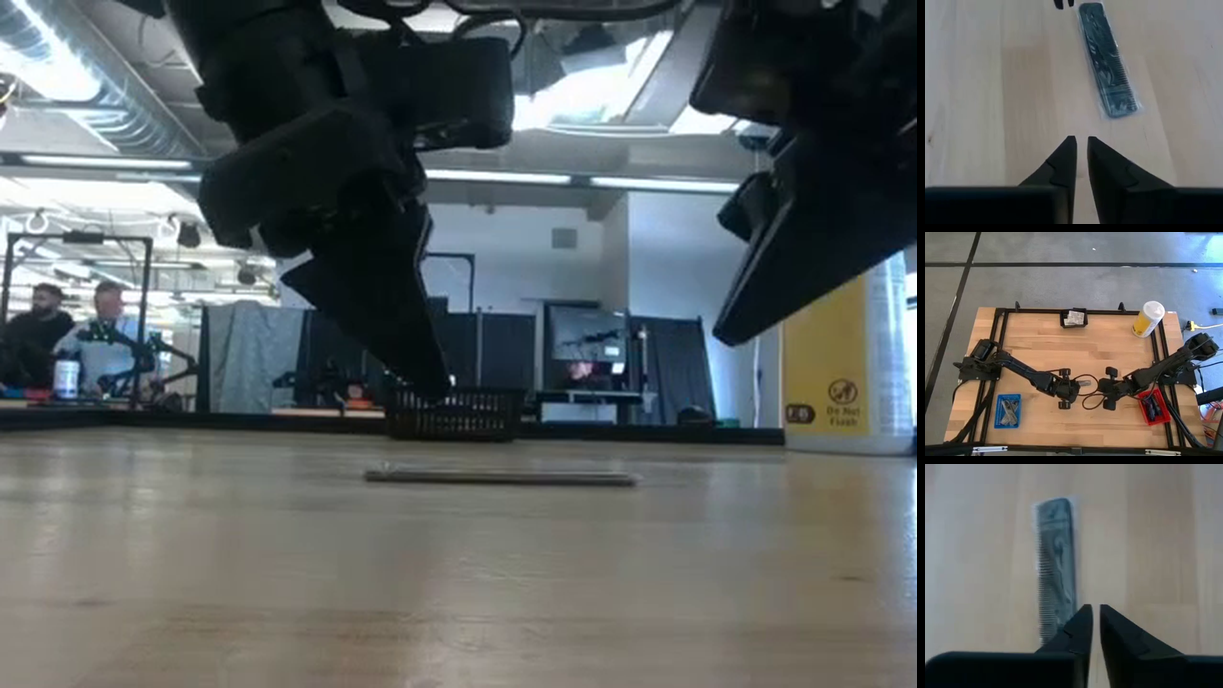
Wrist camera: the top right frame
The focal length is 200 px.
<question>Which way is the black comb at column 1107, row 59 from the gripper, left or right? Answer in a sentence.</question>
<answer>Horizontally, the black comb at column 1107, row 59 is offset from the gripper to the right.</answer>
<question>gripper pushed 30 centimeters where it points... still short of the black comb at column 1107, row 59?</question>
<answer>No.</answer>
